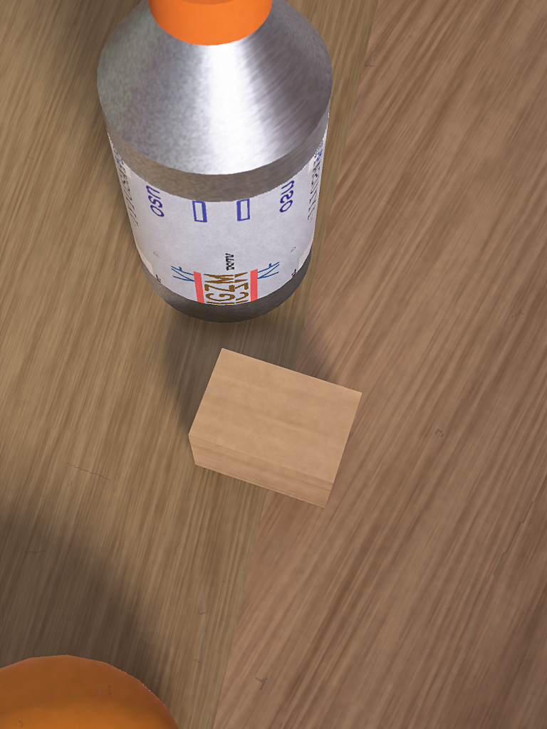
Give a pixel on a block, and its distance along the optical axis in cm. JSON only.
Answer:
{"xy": [273, 427], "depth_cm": 26.6}

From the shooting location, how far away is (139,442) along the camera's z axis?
11.77 inches

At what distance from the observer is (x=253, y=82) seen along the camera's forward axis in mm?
218

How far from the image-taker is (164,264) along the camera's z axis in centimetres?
28.6

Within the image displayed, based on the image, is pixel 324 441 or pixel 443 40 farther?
pixel 443 40

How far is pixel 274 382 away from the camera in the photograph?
0.271 m

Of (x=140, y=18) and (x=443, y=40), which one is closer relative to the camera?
(x=140, y=18)

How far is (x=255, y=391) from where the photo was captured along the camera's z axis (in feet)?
0.885

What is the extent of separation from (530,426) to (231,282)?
114 mm

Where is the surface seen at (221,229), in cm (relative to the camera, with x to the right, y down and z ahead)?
(-1.5, -3.9, 25.4)

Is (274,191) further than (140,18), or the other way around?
(274,191)

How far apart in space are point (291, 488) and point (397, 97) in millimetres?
167

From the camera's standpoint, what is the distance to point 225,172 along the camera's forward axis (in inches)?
8.98

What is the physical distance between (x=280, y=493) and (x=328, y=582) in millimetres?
33

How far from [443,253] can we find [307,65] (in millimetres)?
118

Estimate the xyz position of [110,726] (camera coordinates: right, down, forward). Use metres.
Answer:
(-0.039, 0.086, 0.212)

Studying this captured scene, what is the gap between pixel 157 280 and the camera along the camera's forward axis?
0.306 meters

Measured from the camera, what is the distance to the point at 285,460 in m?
0.262
